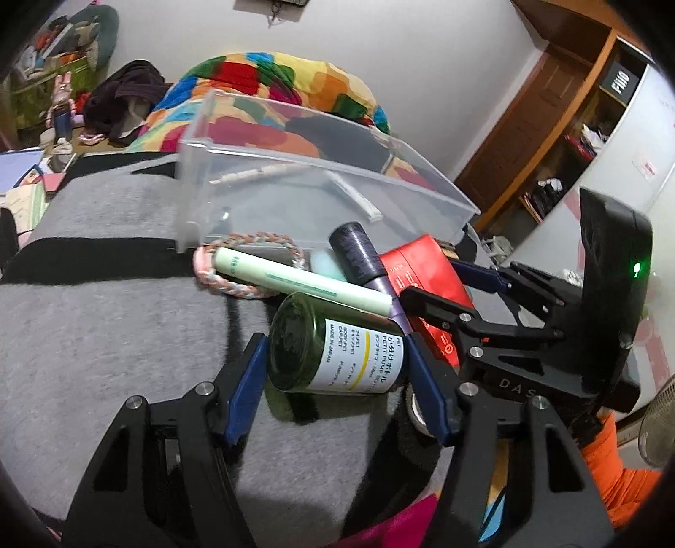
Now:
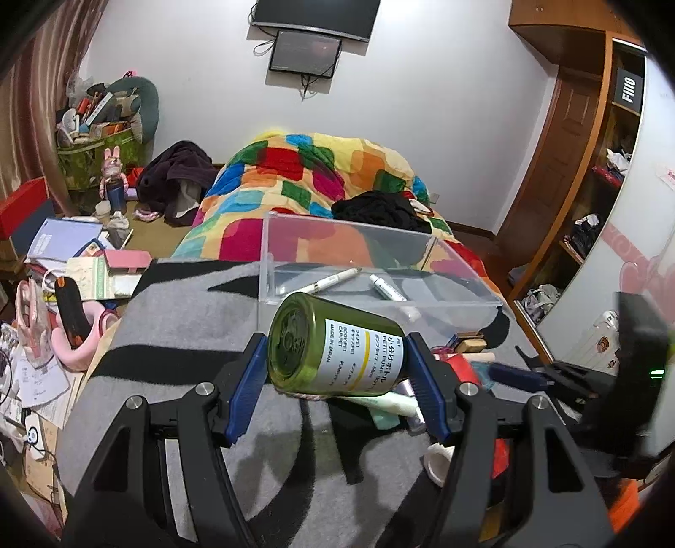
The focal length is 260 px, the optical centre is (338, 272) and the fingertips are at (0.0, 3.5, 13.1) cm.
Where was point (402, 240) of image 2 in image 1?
[364, 141]
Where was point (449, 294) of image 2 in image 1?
[414, 202]
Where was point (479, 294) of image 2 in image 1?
[451, 198]
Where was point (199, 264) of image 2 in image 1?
[129, 155]
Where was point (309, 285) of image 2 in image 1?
[251, 170]
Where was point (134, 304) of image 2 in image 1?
[52, 202]
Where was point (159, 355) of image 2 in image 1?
[62, 249]
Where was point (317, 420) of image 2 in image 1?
[249, 327]
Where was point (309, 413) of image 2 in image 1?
[239, 317]
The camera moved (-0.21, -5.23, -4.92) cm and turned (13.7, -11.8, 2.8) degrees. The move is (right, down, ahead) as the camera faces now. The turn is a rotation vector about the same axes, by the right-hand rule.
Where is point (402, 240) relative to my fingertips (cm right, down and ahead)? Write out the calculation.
Same point in image 1: (364, 141)
Lens distortion: too large to triangulate
Estimated depth ≈ 36.0 cm
Right of the camera ≈ 9.2 cm
Down from the camera ≈ -4.5 cm
From the fingertips = (right, down, depth) - fingertips = (9.2, -4.5, 36.0) - (0.0, 3.5, 13.1) = (9.2, -8.0, 22.9) cm
Between the fingers? no
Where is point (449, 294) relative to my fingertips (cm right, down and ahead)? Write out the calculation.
Same point in image 1: (414, 202)
Lens distortion: too large to triangulate
Estimated depth ≈ 34.0 cm
Right of the camera ≈ 15.6 cm
Down from the camera ≈ 3.2 cm
From the fingertips = (right, down, depth) - fingertips = (15.6, 3.2, 34.0) - (0.0, 3.5, 13.1) = (15.6, -0.3, 20.9) cm
Between the fingers? no
